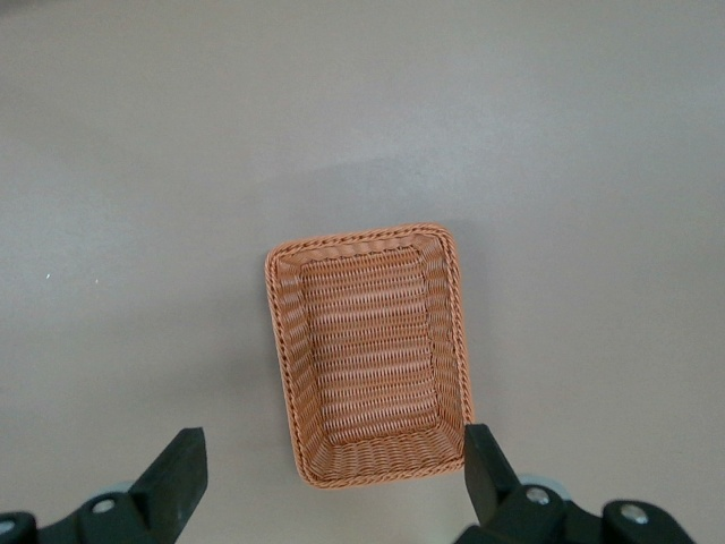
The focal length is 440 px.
[request] How wide does the light orange-yellow basket measure? No need to be exact.
[reply] about 243 millimeters
[request] What's the depth to the light orange-yellow basket? No need to be exact.
[reply] about 617 millimeters
